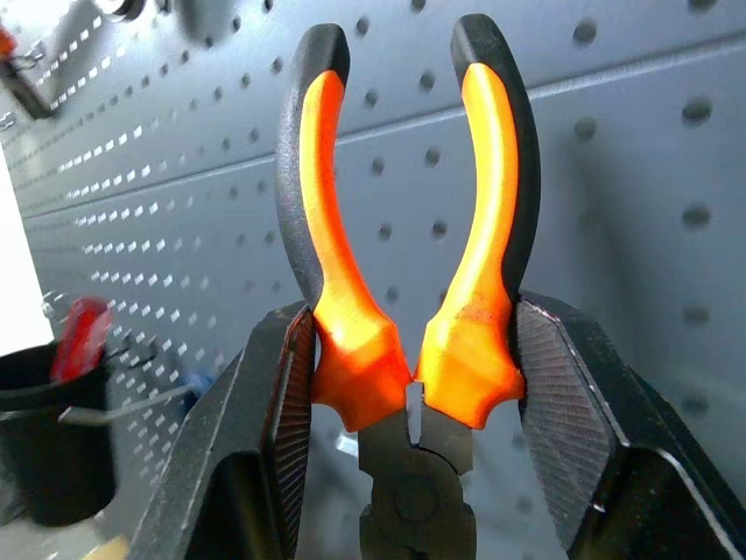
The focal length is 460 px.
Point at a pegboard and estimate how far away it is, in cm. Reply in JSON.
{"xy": [143, 187], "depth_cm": 31.6}
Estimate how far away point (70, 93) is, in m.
0.36
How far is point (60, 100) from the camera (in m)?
0.38
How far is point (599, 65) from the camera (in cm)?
12.3
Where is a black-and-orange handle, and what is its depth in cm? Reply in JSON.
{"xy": [467, 370], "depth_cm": 8.0}
